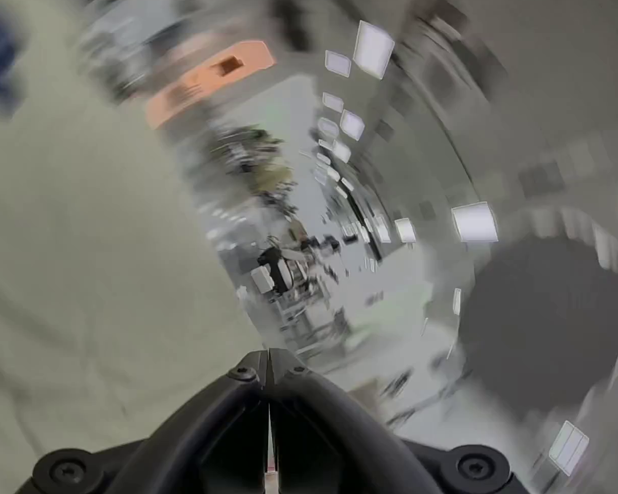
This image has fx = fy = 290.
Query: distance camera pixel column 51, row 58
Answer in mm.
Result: About 340 millimetres.
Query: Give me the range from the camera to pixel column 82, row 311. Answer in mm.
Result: About 333 millimetres.
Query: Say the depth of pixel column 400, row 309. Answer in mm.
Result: About 4177 millimetres.
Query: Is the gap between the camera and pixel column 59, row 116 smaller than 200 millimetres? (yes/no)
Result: No.
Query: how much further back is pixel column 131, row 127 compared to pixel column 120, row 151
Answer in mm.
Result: About 95 millimetres.
